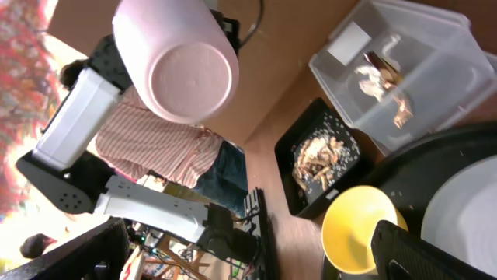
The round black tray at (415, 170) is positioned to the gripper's right.
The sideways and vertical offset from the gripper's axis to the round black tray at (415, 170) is 0.244 m to the right and 0.121 m down.
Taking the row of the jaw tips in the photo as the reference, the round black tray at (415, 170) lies above it.
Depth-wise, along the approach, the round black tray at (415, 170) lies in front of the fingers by 0.242 m.
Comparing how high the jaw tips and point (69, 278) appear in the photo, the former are higher.
